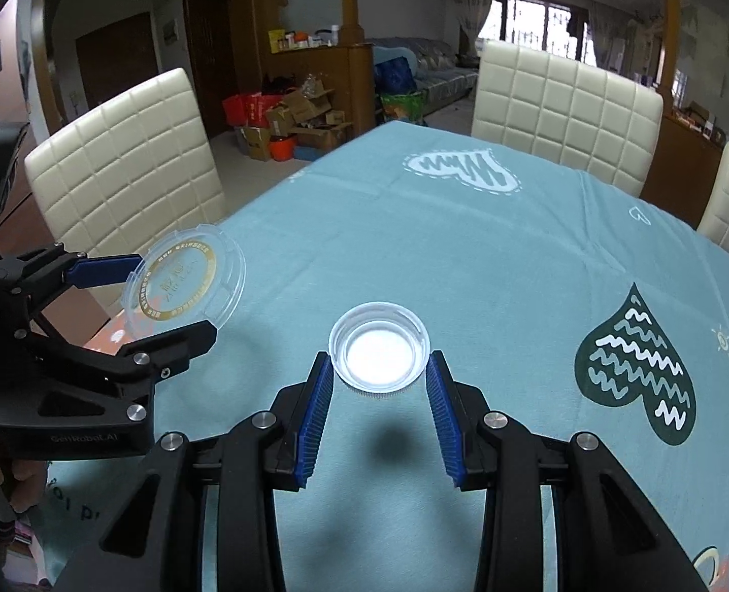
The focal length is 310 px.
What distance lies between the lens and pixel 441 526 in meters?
0.134

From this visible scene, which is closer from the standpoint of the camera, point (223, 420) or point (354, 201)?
point (223, 420)

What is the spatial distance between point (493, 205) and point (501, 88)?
1.177 feet

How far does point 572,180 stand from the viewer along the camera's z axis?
1.260 feet

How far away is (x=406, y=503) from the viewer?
145 mm

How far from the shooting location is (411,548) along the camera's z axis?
4.98 inches

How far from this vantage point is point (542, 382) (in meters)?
0.187

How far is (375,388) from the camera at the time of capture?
4.58 inches

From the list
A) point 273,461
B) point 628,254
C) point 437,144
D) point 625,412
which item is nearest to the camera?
point 273,461

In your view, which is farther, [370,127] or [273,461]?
[370,127]

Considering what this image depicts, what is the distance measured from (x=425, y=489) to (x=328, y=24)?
9.241 ft

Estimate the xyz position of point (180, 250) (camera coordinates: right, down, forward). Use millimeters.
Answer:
(-112, -27, 166)

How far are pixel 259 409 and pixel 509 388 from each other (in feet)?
0.547

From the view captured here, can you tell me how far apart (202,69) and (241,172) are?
5.743ft

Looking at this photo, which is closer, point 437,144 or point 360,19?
point 437,144

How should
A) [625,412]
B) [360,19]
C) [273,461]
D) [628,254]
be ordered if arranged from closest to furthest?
[273,461], [625,412], [628,254], [360,19]

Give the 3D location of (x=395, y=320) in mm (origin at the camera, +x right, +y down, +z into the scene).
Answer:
(13, 11, 132)

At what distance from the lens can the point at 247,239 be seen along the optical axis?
1.022ft

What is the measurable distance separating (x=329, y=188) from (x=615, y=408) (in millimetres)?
374

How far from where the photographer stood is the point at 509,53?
423 millimetres

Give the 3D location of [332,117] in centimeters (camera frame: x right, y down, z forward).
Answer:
(-24.3, -128.8, 199.9)

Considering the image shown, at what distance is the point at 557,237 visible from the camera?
0.291m

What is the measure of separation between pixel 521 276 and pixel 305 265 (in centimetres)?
19.5
